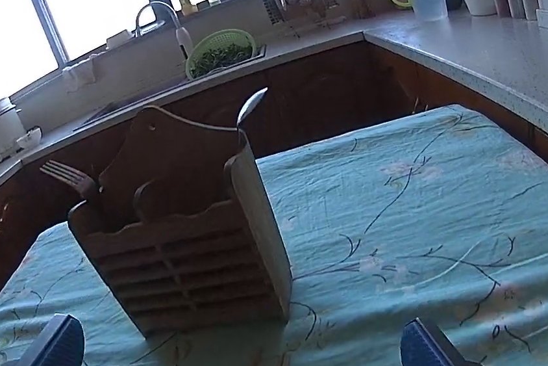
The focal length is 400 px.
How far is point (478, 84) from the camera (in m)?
0.463
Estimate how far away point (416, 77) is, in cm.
75.9
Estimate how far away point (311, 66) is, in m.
1.170
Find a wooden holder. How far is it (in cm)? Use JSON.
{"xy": [197, 249], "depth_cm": 27.2}
